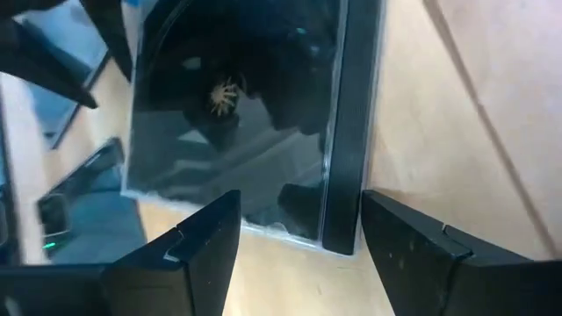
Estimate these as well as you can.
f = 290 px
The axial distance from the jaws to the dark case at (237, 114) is 47 millimeters.
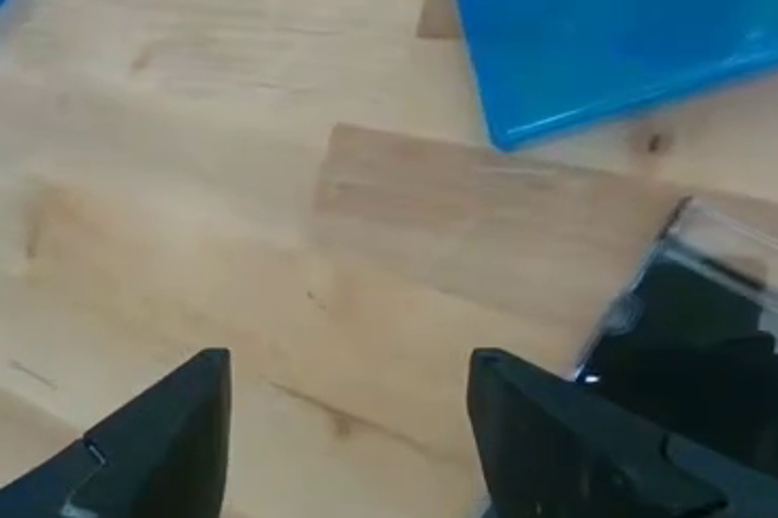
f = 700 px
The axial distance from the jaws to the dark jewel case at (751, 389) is 54 millimeters.
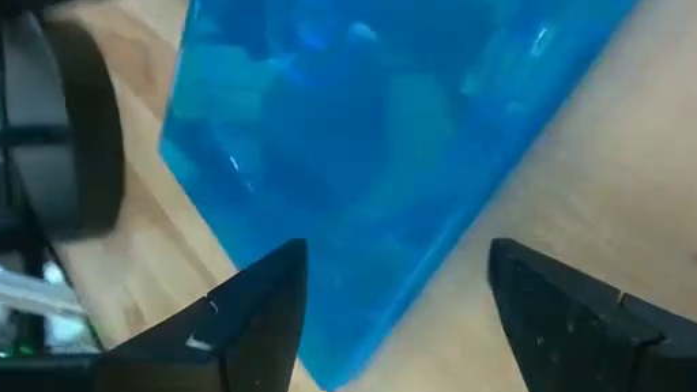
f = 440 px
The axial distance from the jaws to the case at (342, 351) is 30 millimeters.
